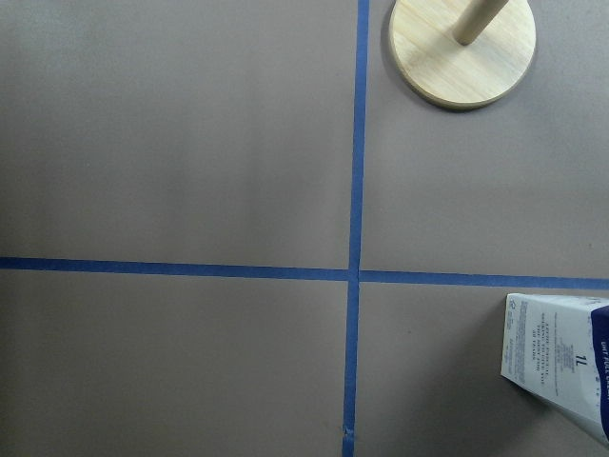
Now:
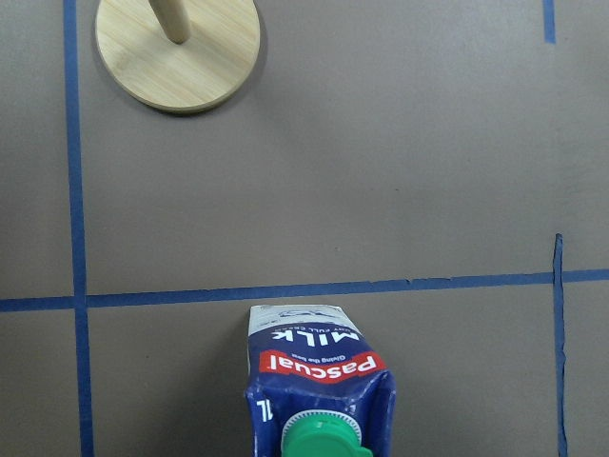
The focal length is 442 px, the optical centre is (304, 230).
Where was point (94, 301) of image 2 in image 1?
[366, 276]
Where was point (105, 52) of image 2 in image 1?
[398, 50]
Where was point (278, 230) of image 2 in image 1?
[537, 223]
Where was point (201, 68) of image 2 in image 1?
[483, 68]
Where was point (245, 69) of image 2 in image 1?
[521, 71]
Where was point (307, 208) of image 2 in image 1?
[566, 204]
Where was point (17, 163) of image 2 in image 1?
[308, 145]
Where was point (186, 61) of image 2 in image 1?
[470, 61]
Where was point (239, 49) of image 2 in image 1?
[518, 52]
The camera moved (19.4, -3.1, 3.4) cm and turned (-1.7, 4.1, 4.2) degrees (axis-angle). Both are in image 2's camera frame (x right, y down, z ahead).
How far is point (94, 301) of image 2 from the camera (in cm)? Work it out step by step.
Same point in image 1: (366, 276)
Lens distortion: small
Corrected for the turn = (366, 276) rotated by (1.7, -4.1, -4.2) degrees = (337, 259)
Shift in x = 337 - 94 = 243 px
Pixels from centre = 337 - 304 = 33 px
Depth = (focal length × move right - pixels from centre × move ahead) / shift = (442 × 19.4 - 33 × 3.4) / 243 = (8574.8 - 112.2) / 243 = 8462.6 / 243 = 34.8 cm
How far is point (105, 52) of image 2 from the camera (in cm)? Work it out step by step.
Same point in image 1: (398, 50)
Lens distortion: small
Corrected for the turn = (398, 50) rotated by (1.7, -4.1, -4.2) degrees = (353, 31)
Shift in x = 353 - 105 = 248 px
Pixels from centre = 353 - 304 = 49 px
Depth = (focal length × move right - pixels from centre × move ahead) / shift = (442 × 19.4 - 49 × 3.4) / 248 = (8574.8 - 166.6) / 248 = 8408.2 / 248 = 33.9 cm
